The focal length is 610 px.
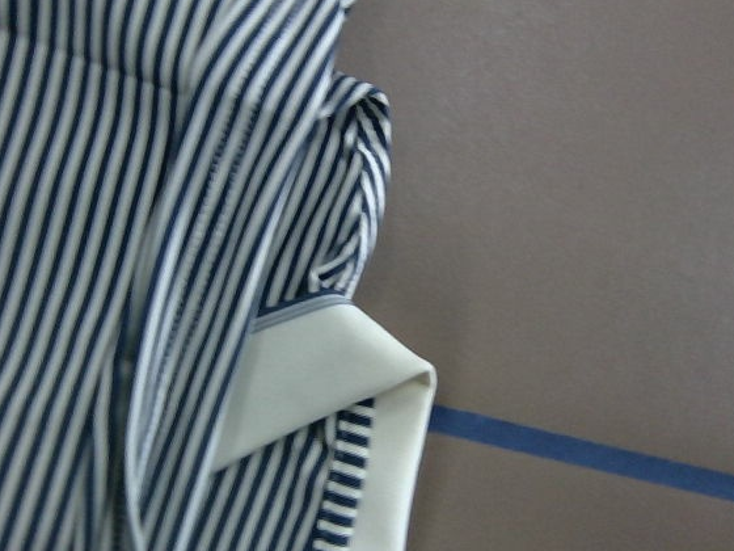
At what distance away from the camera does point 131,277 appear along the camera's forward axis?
0.193m

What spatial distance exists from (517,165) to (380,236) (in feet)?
0.198

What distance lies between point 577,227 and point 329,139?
101mm

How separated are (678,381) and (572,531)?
7.1 centimetres

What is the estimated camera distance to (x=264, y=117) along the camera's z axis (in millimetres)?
192

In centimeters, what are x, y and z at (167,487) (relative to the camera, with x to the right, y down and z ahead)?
(-6.2, 6.5, 18.5)

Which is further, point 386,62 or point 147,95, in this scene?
point 386,62

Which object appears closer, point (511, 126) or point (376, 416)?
point (376, 416)

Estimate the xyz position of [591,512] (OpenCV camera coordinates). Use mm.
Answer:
(83, 87, 223)

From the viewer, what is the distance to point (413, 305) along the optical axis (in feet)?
0.712

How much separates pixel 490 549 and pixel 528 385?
0.195 ft

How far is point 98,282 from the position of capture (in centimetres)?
19.0

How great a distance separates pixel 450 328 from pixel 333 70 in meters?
0.102

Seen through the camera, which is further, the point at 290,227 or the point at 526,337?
the point at 526,337

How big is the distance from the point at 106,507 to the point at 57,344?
0.172 ft

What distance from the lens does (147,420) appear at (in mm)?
186

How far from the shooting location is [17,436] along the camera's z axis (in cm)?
17.9

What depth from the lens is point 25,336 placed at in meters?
0.185

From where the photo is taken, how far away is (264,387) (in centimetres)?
19.3

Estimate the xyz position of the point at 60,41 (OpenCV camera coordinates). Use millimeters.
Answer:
(-98, -75, 194)

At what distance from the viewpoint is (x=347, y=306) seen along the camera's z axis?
199 mm
